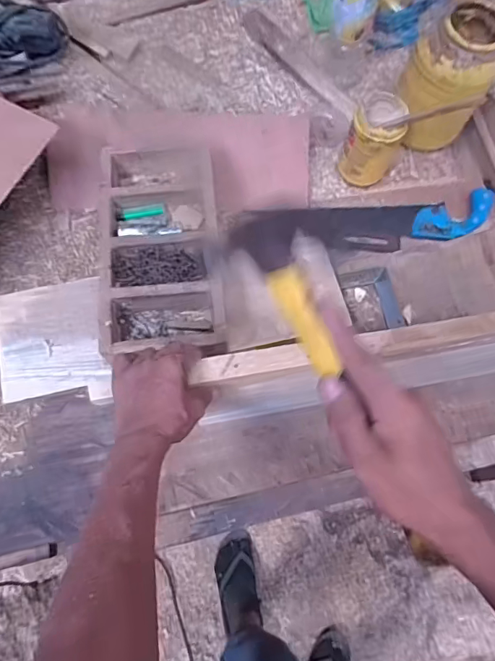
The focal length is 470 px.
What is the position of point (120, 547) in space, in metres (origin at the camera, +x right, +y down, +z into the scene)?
(-0.099, 0.169, 0.352)

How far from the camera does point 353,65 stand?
986 mm

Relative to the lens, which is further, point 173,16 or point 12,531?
point 173,16

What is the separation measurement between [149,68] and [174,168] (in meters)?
0.231

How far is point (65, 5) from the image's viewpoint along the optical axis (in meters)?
0.899

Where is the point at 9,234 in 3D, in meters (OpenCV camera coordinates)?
(-0.404, -0.161, 0.803)

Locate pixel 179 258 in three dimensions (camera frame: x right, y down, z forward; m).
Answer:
(-0.105, -0.109, 0.726)

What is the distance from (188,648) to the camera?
46.74 inches

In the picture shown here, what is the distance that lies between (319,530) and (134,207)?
1.056m

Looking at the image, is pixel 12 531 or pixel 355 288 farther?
pixel 355 288

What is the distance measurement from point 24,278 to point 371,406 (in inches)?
26.13

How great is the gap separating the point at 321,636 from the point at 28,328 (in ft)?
3.684

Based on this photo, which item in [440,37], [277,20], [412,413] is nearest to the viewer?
[412,413]

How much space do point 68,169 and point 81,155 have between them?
1.28 inches

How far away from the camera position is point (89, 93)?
858mm

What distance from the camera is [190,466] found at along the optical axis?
704 mm

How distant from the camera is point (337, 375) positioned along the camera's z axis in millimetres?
348

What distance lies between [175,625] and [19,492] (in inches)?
30.76

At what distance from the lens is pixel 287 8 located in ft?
3.242

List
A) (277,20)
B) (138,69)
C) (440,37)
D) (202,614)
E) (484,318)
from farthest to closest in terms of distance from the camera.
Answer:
1. (202,614)
2. (277,20)
3. (138,69)
4. (440,37)
5. (484,318)

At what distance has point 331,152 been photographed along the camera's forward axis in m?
0.947

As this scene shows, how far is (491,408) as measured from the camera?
0.766m

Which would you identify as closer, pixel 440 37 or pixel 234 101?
pixel 440 37
